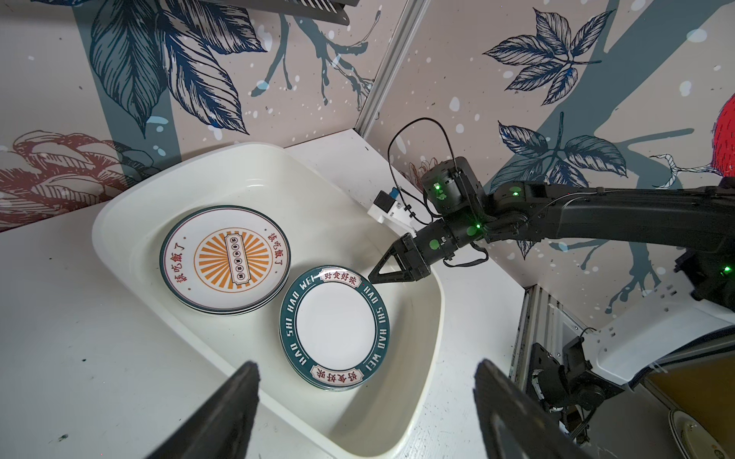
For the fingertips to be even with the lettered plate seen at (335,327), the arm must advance 10 inches.
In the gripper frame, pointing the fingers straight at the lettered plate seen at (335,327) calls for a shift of 2 inches left and 10 inches down.
